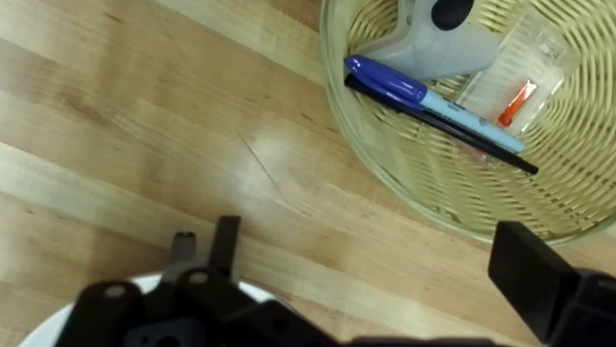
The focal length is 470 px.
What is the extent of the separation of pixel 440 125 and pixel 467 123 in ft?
0.054

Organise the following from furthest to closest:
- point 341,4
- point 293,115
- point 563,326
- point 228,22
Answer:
1. point 293,115
2. point 228,22
3. point 341,4
4. point 563,326

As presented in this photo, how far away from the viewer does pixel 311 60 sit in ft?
0.929

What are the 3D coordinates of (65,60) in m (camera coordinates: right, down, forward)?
(-0.131, -0.061, 0.248)

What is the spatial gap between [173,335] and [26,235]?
0.202 m

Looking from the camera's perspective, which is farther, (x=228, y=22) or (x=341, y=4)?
(x=228, y=22)

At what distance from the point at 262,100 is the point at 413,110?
8.9 cm

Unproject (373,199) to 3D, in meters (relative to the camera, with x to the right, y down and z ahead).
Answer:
(0.044, 0.018, 0.315)

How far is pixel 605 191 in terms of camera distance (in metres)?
0.304

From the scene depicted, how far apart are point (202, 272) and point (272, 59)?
0.186 m

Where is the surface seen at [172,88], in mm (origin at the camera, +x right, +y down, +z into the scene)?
(-77, -48, 266)

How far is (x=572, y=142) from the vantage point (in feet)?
1.065

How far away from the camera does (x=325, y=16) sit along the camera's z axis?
0.221 metres

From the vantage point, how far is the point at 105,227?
0.897 ft

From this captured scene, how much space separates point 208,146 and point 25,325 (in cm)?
15.6

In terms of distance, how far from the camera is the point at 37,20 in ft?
0.789

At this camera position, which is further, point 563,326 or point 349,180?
point 349,180

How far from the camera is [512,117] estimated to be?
0.311m

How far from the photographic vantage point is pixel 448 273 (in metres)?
0.345

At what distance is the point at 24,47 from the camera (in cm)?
24.2

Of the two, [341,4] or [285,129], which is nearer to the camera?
[341,4]

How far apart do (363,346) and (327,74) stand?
0.479 ft

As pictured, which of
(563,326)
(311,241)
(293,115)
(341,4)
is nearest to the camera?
(563,326)
